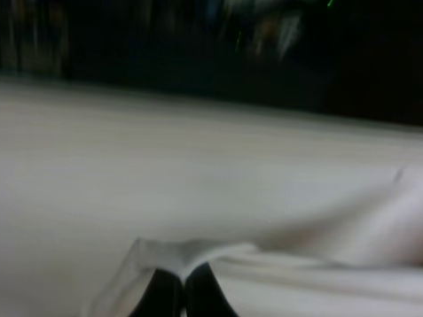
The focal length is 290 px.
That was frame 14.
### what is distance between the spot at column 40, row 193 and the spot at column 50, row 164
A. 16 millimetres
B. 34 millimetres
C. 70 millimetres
B

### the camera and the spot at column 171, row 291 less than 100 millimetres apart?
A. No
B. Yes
B

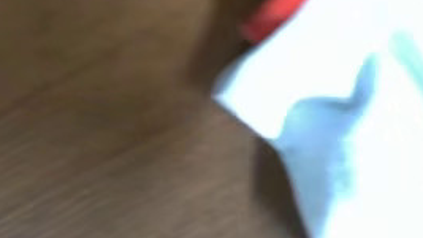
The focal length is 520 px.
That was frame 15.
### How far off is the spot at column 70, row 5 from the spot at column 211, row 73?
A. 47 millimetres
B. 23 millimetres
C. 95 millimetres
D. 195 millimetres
A

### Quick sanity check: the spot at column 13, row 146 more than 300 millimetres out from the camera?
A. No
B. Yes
A

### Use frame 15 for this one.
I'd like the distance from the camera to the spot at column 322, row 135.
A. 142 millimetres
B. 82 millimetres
A

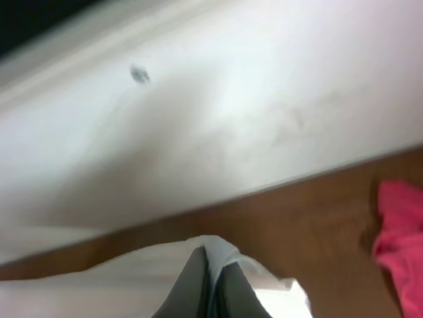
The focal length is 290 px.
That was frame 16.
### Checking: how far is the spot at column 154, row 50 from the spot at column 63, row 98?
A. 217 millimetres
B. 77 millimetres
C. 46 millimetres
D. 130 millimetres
D

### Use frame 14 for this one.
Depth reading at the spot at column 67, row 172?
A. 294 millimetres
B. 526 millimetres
A

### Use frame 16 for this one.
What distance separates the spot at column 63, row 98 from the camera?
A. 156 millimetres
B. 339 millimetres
B

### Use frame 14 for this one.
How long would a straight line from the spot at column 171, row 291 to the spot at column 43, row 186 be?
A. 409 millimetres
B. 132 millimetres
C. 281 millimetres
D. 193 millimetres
C

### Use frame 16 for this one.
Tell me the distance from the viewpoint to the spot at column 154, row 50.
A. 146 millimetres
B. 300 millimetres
B

